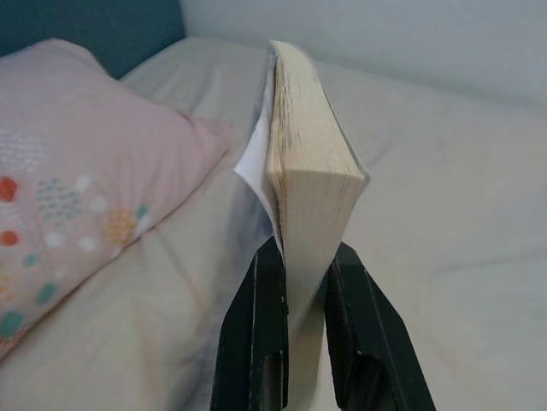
**Question:** Please compute the straight-line distance between the surface at (186, 294) and the surface at (463, 233).
**Answer:** Around 405 mm.

**Question:** How far is the surface at (209, 276) located from the surface at (531, 302)?
**Answer:** Around 414 mm.

**Question:** Give the depth of the surface at (491, 308) relative to the camera.
**Answer:** Around 430 mm.

**Question:** Estimate depth: the surface at (148, 299).
**Answer:** Around 455 mm.

